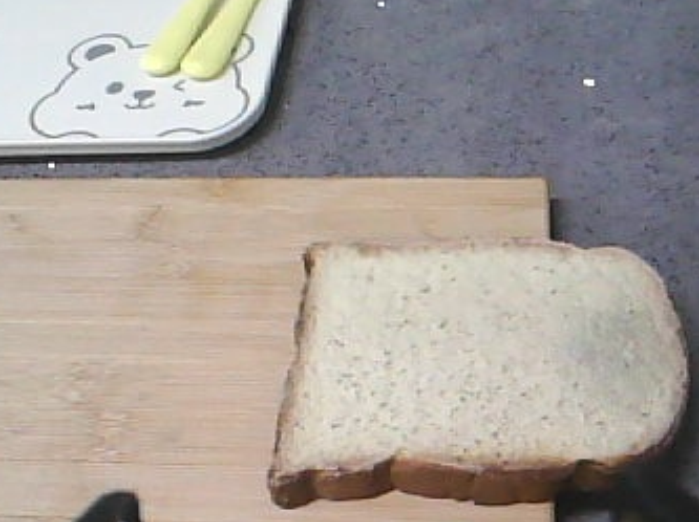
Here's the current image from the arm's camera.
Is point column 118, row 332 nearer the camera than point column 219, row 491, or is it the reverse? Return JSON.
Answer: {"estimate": "point column 219, row 491"}
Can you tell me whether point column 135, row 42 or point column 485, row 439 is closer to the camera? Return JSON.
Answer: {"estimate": "point column 485, row 439"}
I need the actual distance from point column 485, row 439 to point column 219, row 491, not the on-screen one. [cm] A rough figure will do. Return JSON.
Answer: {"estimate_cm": 9}
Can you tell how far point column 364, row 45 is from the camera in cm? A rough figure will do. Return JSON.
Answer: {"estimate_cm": 56}
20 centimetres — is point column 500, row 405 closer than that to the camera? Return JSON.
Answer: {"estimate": false}
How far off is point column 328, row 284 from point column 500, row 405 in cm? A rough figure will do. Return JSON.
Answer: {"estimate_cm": 9}
